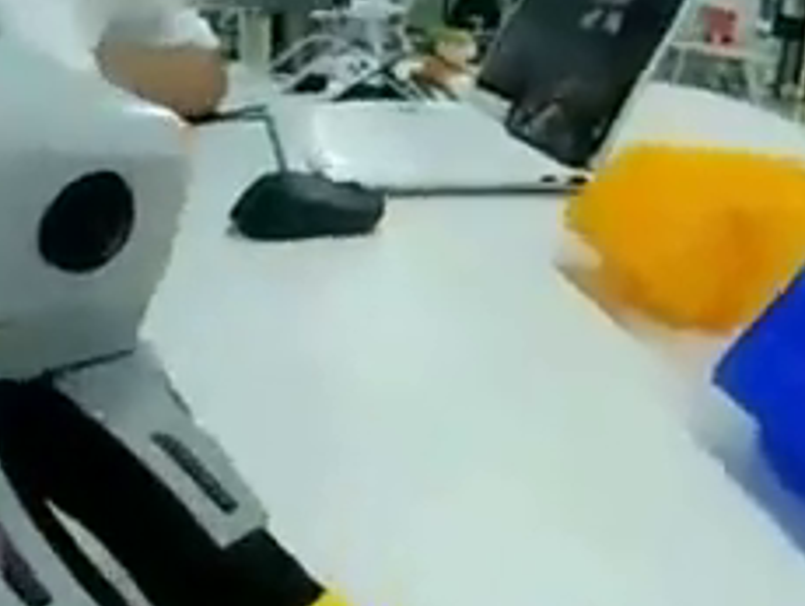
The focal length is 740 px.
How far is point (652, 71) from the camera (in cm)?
54.0
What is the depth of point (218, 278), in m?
0.399
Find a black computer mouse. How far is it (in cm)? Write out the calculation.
Position in the image: (285, 204)
Edges: (236, 204), (383, 204)
Span in pixels = 383 − 236 = 147 px
Real span ≈ 9.5 cm
Distance from the camera = focal length × real span ÷ span in pixels = 740 × 9.5 ÷ 147 = 47.8 cm
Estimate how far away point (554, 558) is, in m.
0.234
